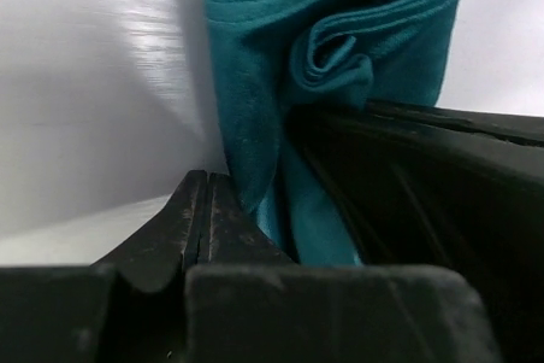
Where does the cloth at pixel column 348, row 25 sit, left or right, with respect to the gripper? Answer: Right.
